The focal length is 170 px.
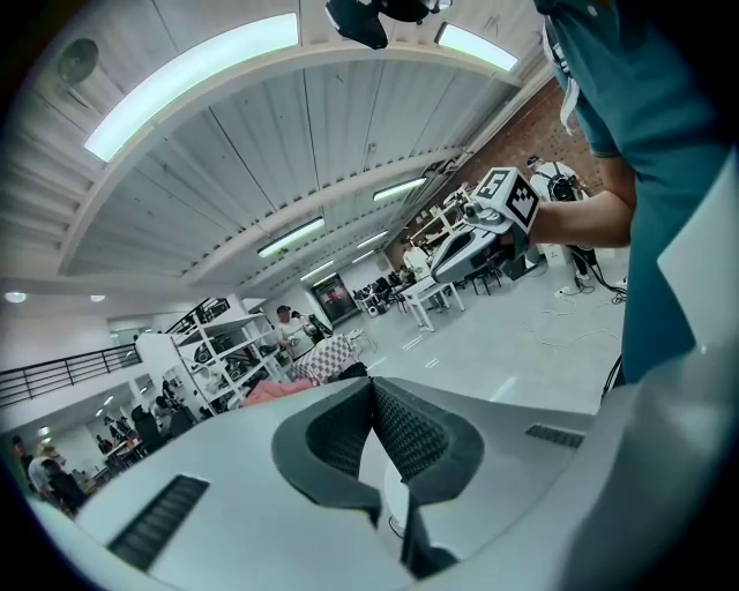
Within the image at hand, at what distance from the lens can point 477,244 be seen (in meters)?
0.297

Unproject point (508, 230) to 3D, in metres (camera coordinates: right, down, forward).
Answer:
(0.252, -0.113, 0.260)

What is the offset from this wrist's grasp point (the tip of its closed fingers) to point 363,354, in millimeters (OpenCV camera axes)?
(-266, 2080, 5558)

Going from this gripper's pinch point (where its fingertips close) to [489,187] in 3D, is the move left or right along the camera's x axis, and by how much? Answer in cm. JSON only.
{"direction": "right", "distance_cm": 23.7}

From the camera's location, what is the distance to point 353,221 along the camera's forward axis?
6.956 meters

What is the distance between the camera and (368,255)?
354.06 inches

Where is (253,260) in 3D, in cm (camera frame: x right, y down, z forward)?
(-382.4, -103.8, 499.8)

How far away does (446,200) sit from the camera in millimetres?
5758

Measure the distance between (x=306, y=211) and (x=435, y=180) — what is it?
16.725 ft

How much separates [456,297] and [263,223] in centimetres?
538.8

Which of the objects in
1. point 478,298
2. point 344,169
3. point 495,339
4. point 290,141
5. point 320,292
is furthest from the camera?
point 320,292

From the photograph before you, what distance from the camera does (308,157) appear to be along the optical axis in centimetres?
270.5

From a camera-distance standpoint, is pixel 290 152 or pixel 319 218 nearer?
pixel 290 152

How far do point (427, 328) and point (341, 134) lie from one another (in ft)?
16.942

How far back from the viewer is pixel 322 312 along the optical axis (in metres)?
8.416

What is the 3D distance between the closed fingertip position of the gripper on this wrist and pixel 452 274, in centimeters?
27.6

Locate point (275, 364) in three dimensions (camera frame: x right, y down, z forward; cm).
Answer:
(-324.1, 246.1, 522.9)

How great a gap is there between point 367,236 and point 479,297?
5822 millimetres

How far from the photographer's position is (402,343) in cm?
495.9

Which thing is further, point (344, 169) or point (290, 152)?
point (344, 169)

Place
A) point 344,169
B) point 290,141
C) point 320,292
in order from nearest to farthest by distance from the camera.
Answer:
point 290,141
point 344,169
point 320,292

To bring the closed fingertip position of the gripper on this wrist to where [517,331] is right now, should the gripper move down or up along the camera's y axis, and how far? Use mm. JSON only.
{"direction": "down", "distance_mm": 679}

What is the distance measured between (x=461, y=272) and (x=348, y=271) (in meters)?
8.634

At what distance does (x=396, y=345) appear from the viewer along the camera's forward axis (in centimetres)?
501.9

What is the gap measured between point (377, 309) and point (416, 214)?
17.446 ft

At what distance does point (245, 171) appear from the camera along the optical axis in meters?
2.138

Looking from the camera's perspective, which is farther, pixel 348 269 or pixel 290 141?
pixel 348 269
